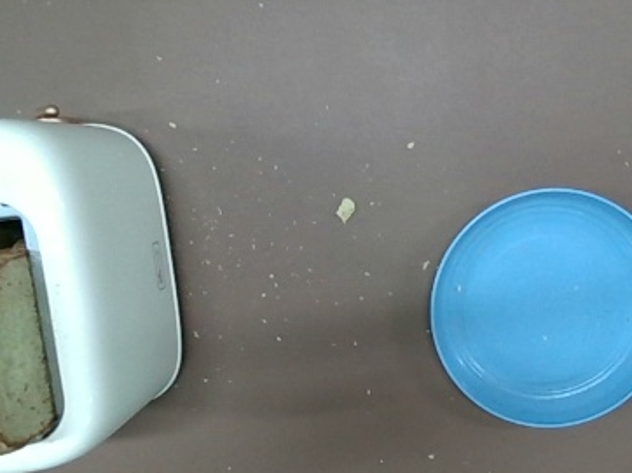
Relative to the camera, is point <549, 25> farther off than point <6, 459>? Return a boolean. True
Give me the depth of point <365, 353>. 57.3cm.
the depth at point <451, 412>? 56.9cm.
